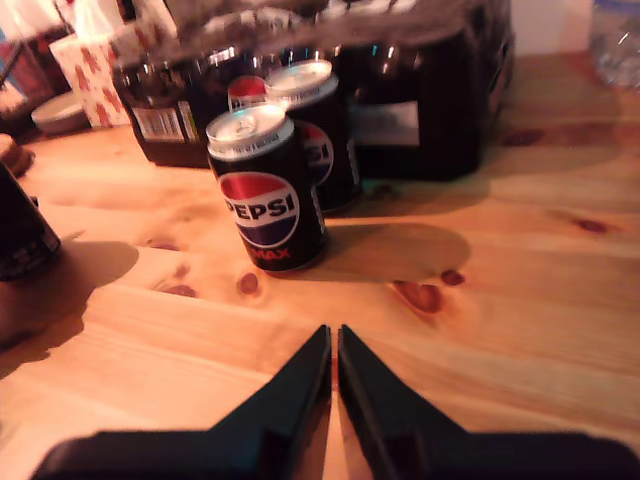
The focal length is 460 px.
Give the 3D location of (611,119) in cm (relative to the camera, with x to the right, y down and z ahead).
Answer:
(26.9, -11.1, 42.1)

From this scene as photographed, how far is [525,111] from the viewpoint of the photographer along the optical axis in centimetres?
46.8

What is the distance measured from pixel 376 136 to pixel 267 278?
0.157m

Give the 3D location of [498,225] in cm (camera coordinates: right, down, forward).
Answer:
(13.3, -1.1, 34.1)

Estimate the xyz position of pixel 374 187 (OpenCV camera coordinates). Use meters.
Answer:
(0.050, -0.049, 0.419)

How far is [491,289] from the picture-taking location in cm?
29.4

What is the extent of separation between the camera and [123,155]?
610mm

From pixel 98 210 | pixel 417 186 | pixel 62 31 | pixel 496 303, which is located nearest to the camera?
pixel 496 303

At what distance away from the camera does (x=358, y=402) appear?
0.296 feet

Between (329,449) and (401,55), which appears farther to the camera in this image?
(401,55)

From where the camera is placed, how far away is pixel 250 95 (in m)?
0.433

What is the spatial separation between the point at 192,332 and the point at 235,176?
116mm

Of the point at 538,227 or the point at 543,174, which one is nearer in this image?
the point at 538,227

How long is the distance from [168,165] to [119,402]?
32.7 centimetres

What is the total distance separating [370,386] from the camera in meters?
0.092

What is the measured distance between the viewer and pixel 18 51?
2.495 ft

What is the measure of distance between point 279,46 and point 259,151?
172 millimetres

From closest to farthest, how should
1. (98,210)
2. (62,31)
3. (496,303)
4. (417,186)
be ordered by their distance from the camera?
(496,303) < (417,186) < (98,210) < (62,31)

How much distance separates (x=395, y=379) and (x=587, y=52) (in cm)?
59.8

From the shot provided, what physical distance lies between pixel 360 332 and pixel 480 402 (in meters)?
0.083

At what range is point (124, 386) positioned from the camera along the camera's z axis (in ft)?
0.981

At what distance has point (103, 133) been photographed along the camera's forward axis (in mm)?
699

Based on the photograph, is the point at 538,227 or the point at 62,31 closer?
the point at 538,227
